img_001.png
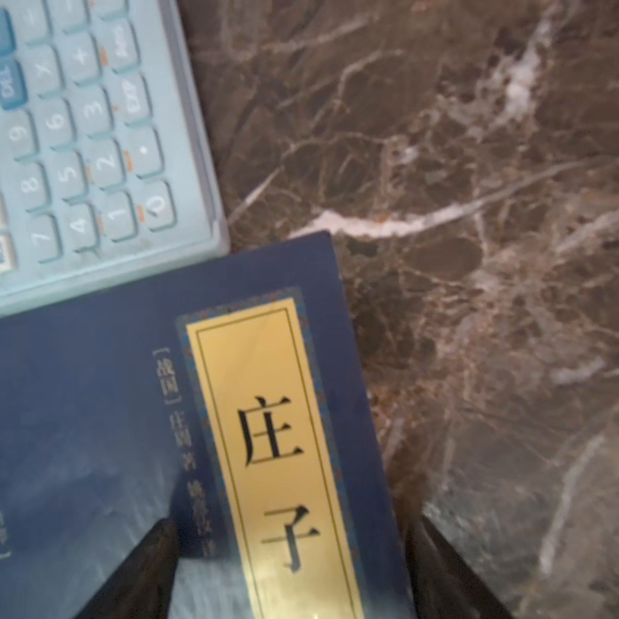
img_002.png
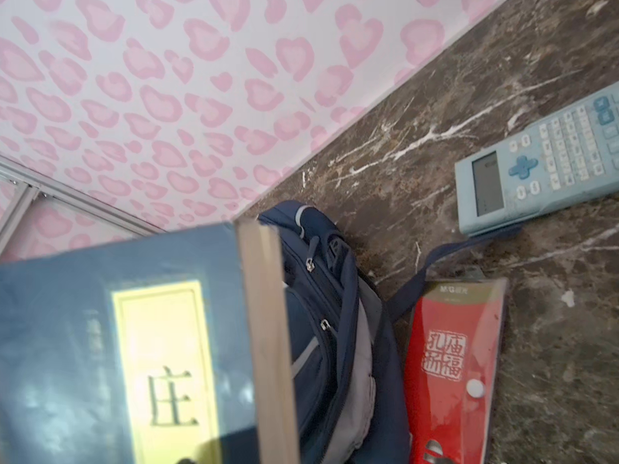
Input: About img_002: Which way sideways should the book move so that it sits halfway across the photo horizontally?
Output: Left.
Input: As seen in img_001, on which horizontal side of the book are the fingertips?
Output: Right.
